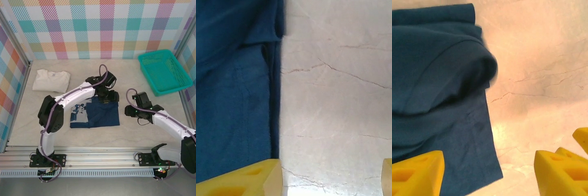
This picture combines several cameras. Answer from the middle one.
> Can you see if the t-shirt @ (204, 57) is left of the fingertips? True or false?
True.
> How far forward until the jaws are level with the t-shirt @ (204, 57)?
91 mm.
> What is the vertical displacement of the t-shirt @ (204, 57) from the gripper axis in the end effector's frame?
Up by 14 mm.
